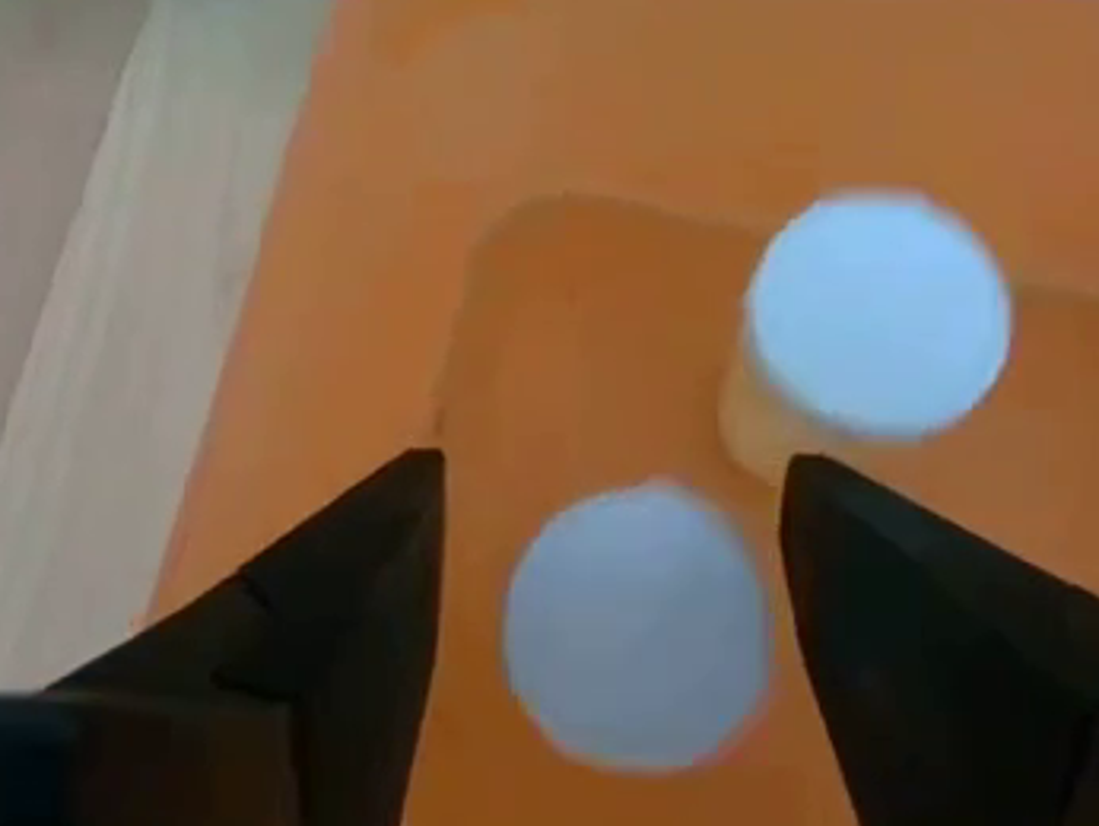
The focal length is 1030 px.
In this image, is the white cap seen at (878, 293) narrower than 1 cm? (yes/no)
no

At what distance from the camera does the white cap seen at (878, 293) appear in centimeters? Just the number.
10.6

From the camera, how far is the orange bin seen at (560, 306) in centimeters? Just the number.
17.6

